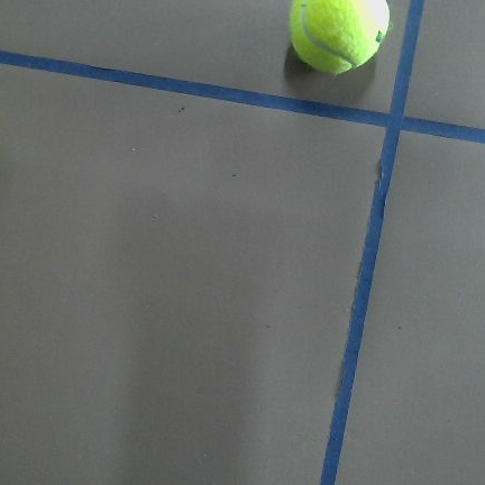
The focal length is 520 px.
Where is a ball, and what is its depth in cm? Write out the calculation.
Location: (338, 8)
Edges: (290, 19), (389, 19)
Size in the image = 389 − 290 = 99 px
Actual size ≈ 6.4 cm
Distance from the camera = focal length × actual size ÷ size in the image = 520 × 6.4 ÷ 99 = 33.6 cm
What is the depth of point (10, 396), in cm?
40.1
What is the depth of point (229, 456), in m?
0.382
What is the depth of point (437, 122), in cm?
38.0
